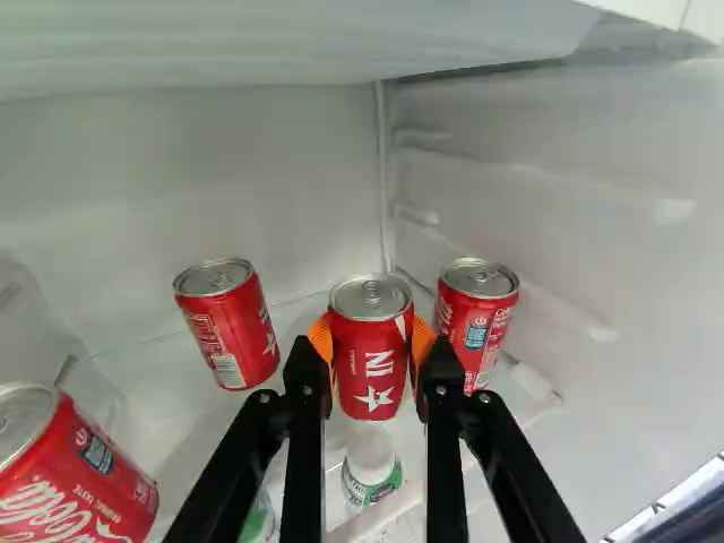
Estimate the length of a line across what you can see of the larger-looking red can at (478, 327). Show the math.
True span ≈ 5.1 cm
Opposite edges: (435, 313), (503, 335)
Span in the image = sqrt((503 - 435)^2 + (335 - 313)^2) = 71 px
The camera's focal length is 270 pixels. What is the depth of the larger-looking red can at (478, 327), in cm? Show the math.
Distance = focal length * true span / span in the image = 270 * 5.1 / 71 = 19.4 cm
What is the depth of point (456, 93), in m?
0.229
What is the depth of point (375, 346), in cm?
13.4
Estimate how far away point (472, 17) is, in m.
0.070
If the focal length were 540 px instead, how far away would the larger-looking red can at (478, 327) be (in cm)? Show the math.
Distance = focal length * true span / span in the image = 540 * 5.1 / 71 = 38.8 cm
